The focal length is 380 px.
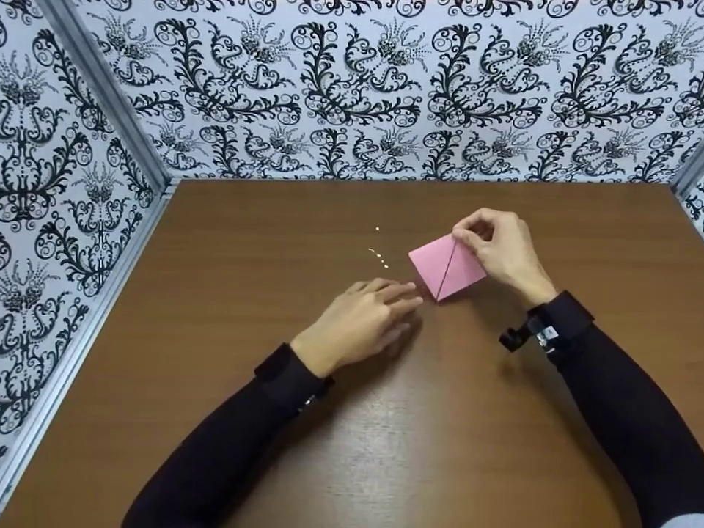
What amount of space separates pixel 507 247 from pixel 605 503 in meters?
0.340

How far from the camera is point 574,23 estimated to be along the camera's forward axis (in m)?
0.590

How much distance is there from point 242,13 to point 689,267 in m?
0.906

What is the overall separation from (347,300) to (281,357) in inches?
4.32

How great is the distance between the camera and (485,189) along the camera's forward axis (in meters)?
0.850

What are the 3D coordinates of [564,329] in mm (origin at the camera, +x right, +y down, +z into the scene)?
(265, 82, 455)

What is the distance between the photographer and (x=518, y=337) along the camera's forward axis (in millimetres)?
499

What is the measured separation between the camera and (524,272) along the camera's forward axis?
0.486m

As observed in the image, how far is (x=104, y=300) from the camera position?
2.539ft

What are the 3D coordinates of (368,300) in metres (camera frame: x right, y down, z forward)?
(0.023, 0.049, 0.513)

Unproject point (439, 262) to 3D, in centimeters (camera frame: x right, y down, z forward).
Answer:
(14.3, -0.2, 61.2)

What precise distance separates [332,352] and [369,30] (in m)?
0.523

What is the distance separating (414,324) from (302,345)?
217 mm

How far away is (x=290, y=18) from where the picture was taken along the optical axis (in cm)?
63.7

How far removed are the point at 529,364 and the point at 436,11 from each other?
57.4cm

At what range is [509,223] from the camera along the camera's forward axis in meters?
0.510

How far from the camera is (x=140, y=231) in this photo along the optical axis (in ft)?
2.893

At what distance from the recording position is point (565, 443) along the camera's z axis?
50.2 centimetres
